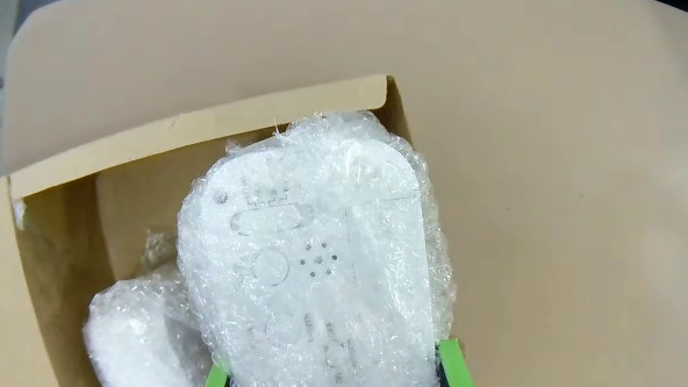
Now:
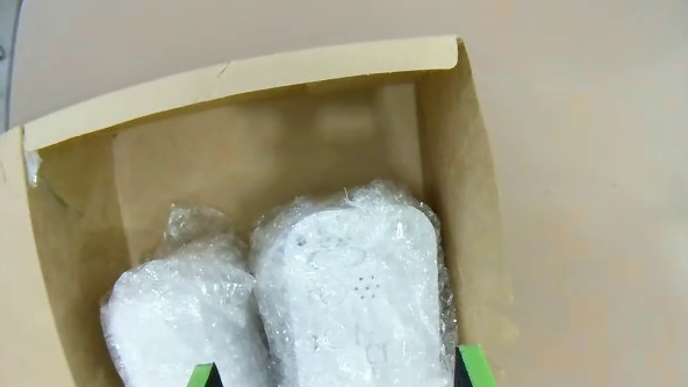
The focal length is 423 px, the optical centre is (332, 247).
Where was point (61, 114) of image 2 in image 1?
[40, 166]
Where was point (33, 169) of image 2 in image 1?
[19, 214]
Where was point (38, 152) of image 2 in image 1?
[24, 200]
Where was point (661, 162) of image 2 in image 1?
[630, 168]
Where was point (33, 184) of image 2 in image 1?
[20, 227]
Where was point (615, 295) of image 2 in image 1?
[586, 305]
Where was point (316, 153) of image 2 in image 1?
hidden
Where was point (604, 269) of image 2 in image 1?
[573, 279]
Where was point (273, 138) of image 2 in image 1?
hidden
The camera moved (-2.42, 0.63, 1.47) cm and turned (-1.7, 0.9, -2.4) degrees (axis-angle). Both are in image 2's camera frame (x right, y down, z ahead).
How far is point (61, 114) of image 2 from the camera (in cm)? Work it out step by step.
Match in image 1: (40, 166)
Lens distortion: too large to triangulate
Depth by eye ≈ 13.7 cm
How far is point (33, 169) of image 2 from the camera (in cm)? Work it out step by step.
Match in image 1: (19, 214)
Lens distortion: too large to triangulate
Depth by eye ≈ 14.4 cm
